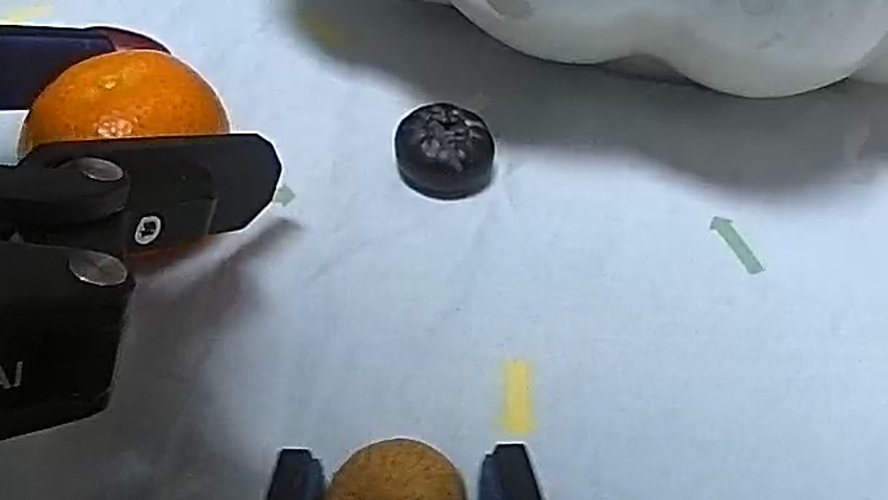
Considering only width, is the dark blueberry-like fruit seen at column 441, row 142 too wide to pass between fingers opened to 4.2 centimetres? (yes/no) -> No.
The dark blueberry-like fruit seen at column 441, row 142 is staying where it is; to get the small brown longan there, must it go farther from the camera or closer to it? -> Farther.
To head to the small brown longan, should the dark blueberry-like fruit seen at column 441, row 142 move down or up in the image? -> Down.
